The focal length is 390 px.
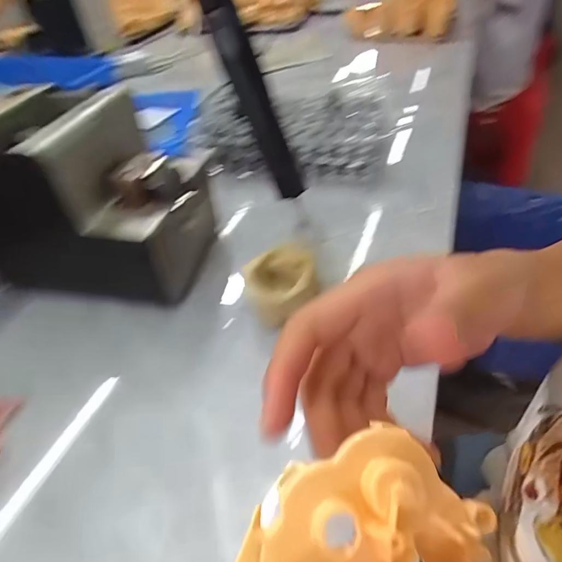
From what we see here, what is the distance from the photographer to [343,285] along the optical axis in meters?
0.17

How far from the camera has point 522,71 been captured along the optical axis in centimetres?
128.0

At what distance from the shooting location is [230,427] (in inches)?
10.45

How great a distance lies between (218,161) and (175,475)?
0.37 m

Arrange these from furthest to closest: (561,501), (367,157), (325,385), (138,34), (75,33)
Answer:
1. (138,34)
2. (75,33)
3. (367,157)
4. (561,501)
5. (325,385)

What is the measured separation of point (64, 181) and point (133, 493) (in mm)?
214

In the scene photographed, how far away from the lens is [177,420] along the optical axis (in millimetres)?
267

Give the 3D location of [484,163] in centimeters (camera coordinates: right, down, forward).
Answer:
(72.9, -42.3, 141.7)

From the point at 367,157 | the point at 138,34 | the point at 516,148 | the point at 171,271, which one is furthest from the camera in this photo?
the point at 516,148

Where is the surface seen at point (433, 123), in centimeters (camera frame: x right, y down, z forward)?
(24.7, -25.5, 63.9)

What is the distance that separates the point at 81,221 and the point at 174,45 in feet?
3.42

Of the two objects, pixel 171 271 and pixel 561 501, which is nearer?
pixel 561 501

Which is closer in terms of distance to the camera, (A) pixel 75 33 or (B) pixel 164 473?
(B) pixel 164 473

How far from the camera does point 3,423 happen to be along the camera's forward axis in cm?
26.9

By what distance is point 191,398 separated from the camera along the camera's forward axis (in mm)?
280

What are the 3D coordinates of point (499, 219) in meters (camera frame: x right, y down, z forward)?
(0.547, -0.154, 0.987)

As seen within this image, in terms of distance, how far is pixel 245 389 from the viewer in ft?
0.94

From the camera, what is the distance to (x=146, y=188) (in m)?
0.31

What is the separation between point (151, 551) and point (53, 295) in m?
0.22

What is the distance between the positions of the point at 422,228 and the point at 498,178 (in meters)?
1.40

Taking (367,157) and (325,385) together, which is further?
(367,157)

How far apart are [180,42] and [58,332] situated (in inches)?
41.37

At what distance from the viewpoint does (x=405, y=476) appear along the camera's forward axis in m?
0.11
